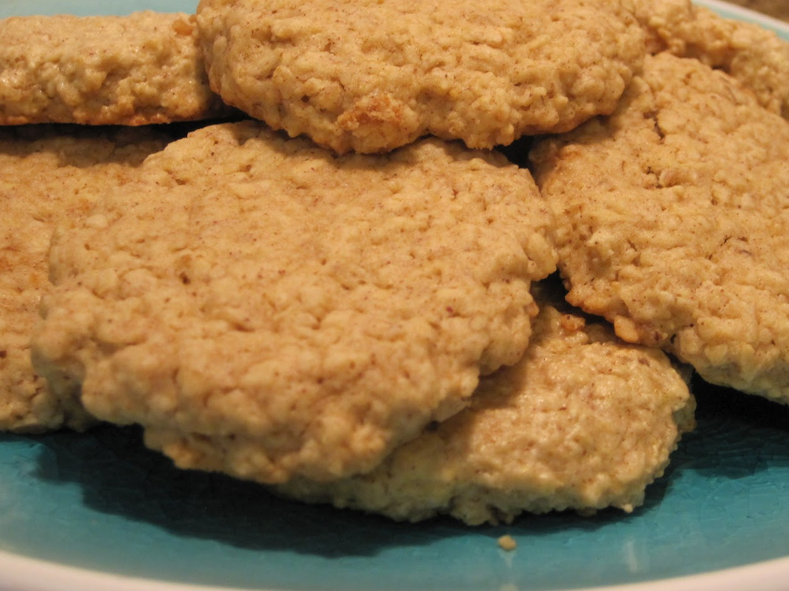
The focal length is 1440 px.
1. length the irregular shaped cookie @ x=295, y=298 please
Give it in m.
0.072
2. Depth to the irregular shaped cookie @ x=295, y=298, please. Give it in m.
0.198
